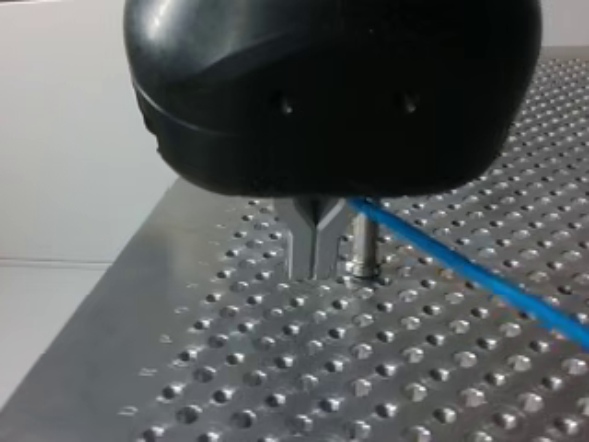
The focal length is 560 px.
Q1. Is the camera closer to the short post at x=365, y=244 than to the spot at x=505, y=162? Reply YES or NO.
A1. YES

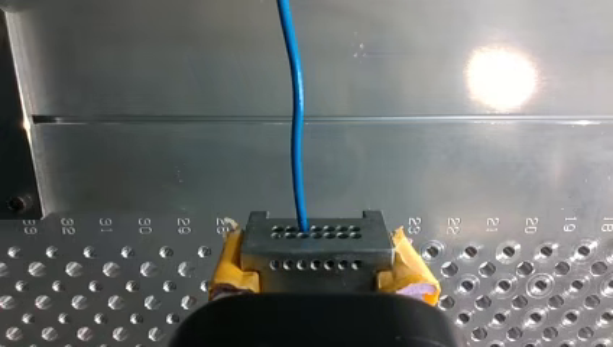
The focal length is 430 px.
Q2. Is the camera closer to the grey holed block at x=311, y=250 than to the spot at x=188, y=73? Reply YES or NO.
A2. YES

